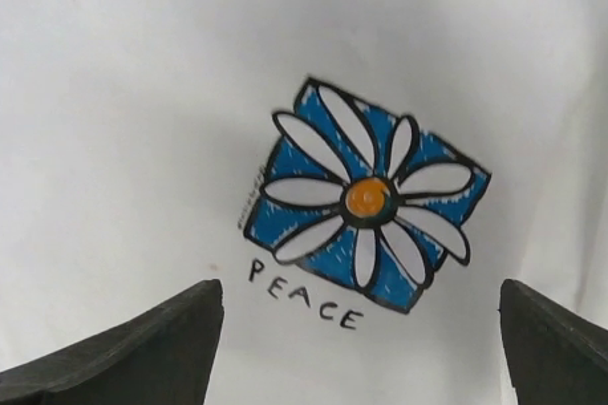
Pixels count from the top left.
side-to-side offset of the fabric at <586, 55> from fingertips
Give it in inches. Answer: right by 2.9
What is the forward (approach-axis) distance from the jaw tips to the fabric at <586, 55>? Give it in inches. Answer: 2.7
